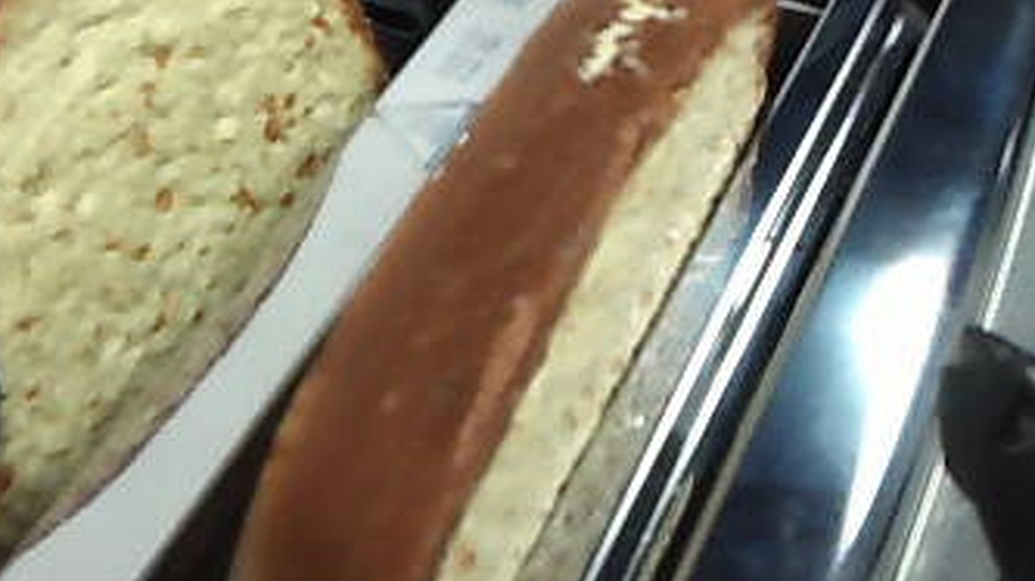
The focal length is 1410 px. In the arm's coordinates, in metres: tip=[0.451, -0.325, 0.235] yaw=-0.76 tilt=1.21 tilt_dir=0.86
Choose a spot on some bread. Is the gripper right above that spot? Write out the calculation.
Bread: at (464, 374)
Going straight down, the gripper lands at: (476, 379)
Gap right in the image ≈ -0.001 m
Gap up in the image ≈ -0.004 m
Image right, in the arm's axes = (cos(yaw), sin(yaw)) = (cos(-0.76), sin(-0.76)) = (0.725, -0.689)
Image up, in the arm's axes = (-sin(yaw), cos(yaw)) = (0.689, 0.725)
Move = gap right × image right + gap up × image up = -0.001 × (0.725, -0.689) + (-0.004) × (0.689, 0.725) = (-0.003, -0.002) m
Goal = tip + move = (0.451, -0.325) + (-0.003, -0.002) = (0.448, -0.327) m
Length of the move = √((-0.003)² + (-0.002)²) = 0.004 m
Lined up (within 0.02 m)? 0.004 < 0.02, so yes
